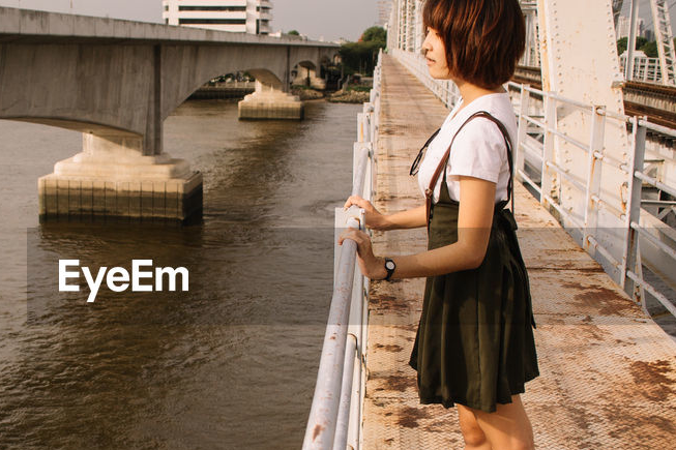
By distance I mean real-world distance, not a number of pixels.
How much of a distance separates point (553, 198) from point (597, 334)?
3664 millimetres

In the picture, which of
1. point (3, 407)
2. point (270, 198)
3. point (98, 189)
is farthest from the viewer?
point (270, 198)

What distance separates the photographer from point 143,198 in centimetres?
2072

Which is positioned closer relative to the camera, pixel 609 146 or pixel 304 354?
pixel 609 146

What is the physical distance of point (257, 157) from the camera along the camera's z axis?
34.2 meters

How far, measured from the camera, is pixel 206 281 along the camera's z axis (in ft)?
51.7

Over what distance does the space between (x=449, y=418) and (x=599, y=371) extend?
1049 millimetres

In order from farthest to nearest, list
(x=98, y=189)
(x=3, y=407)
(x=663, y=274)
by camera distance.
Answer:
(x=98, y=189) → (x=3, y=407) → (x=663, y=274)

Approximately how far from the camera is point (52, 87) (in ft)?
55.3

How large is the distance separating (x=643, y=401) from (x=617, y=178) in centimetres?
308

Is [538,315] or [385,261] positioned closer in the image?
[385,261]

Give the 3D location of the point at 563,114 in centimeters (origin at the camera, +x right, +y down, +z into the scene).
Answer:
(191, -94, 870)

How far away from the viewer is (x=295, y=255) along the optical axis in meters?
17.7

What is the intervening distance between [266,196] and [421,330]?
2242cm

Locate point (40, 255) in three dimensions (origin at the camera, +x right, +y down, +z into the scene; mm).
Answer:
(-5235, 520, 16819)

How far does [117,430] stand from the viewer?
9.60 m

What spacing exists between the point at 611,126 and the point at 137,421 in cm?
540

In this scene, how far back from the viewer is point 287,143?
133 ft

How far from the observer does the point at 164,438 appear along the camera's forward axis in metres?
9.41

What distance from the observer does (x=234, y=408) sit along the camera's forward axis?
10092mm

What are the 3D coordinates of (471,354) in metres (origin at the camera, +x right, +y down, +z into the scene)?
(0.35, 0.34, 2.62)

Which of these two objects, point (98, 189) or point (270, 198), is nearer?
point (98, 189)

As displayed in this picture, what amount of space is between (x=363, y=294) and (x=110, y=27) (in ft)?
51.2
